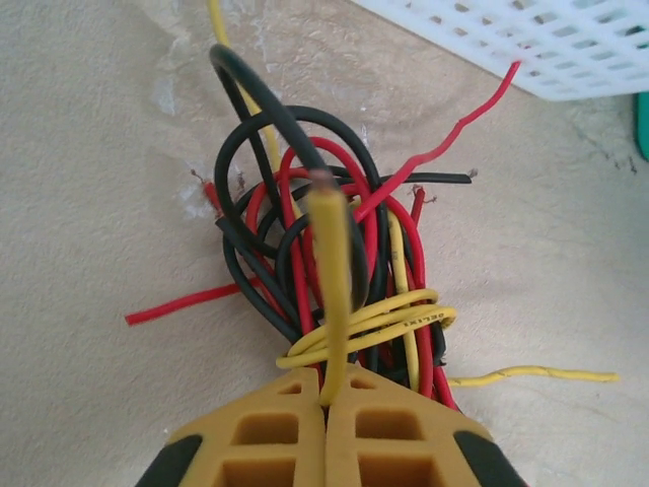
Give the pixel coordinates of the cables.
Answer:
(335, 264)

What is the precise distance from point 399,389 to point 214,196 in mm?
78

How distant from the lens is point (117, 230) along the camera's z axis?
0.110m

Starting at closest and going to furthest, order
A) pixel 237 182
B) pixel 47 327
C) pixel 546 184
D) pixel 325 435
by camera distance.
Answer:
pixel 325 435, pixel 47 327, pixel 237 182, pixel 546 184

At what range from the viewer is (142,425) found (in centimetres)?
10.8

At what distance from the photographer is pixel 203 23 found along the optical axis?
0.413ft

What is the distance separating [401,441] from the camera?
61 millimetres

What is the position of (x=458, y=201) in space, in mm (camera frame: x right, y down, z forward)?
(58, -17, 166)

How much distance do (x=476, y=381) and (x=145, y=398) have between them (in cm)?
12.3

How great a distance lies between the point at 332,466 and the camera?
0.180ft

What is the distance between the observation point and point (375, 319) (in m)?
0.097

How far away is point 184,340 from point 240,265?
0.090 ft

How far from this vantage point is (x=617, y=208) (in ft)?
0.712

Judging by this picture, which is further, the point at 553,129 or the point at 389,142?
the point at 553,129

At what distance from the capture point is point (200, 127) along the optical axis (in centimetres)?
12.3

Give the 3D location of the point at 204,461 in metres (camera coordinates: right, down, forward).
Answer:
(-0.017, 0.032, 0.057)

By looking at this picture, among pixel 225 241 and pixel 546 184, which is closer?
pixel 225 241
